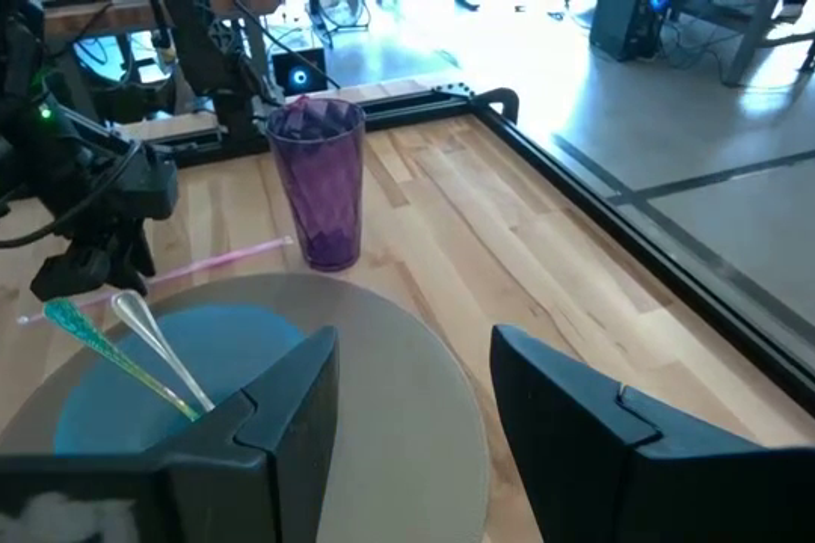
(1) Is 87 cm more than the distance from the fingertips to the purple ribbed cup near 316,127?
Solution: yep
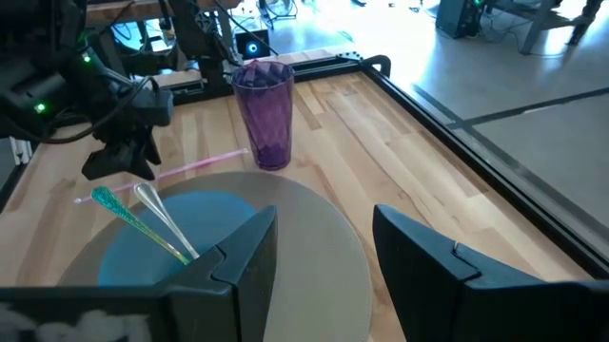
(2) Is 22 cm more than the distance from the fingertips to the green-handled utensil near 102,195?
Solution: nope
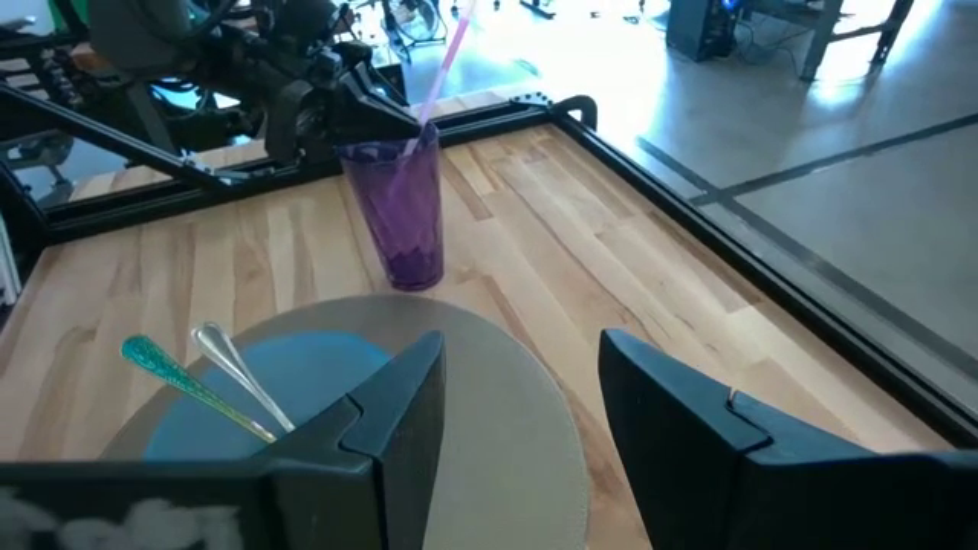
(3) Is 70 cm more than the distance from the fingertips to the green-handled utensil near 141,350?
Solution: yep
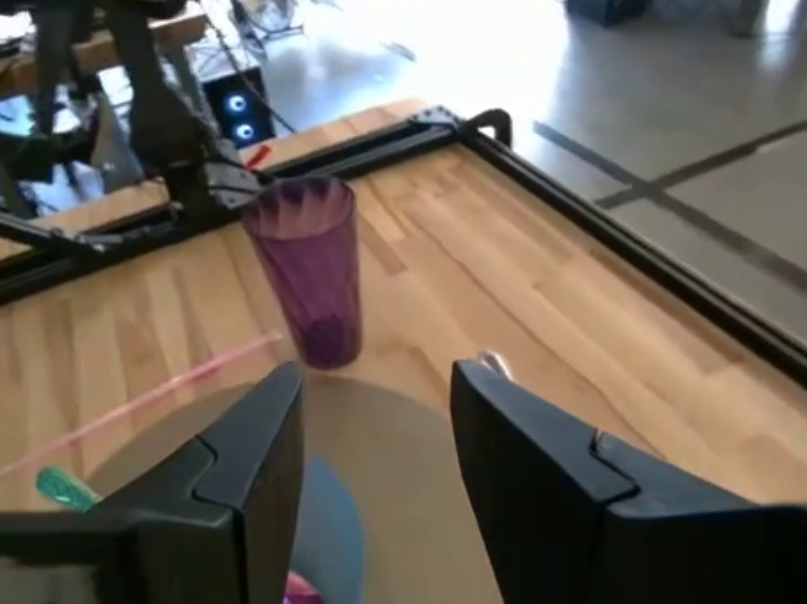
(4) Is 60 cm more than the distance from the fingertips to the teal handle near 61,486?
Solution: yep
